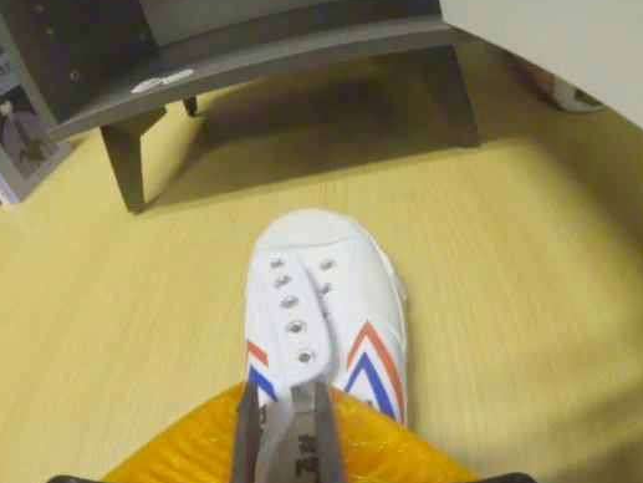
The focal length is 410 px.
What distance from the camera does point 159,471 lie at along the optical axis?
0.274ft

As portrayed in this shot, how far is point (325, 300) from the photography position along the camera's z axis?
0.618 feet

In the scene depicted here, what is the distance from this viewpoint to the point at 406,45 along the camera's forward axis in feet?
0.796

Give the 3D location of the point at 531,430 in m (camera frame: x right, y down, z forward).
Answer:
(0.096, 0.098, 0.148)

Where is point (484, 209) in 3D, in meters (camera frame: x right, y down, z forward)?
(0.112, -0.024, 0.264)

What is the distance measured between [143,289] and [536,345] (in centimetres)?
26.2

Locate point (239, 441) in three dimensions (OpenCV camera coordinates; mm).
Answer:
(-23, 67, 103)

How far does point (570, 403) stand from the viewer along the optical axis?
0.494 feet

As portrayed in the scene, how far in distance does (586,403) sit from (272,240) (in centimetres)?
19.2

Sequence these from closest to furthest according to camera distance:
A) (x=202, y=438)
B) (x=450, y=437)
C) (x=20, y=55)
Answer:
(x=202, y=438)
(x=450, y=437)
(x=20, y=55)

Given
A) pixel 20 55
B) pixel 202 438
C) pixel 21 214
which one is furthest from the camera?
pixel 21 214

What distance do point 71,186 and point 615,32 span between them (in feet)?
1.925

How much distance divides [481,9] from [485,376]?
22.1 cm

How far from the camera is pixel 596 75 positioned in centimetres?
11.2

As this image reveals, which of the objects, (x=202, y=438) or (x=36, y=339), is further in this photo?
(x=36, y=339)

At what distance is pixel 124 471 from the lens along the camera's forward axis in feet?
0.265

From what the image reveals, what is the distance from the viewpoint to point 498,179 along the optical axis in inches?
11.18

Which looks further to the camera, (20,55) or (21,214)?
(21,214)

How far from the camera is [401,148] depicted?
0.340 meters

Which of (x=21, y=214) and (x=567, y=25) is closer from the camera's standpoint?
(x=567, y=25)

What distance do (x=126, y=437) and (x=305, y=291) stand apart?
150 millimetres

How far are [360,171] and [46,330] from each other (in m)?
0.299

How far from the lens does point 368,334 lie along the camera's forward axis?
0.559 feet
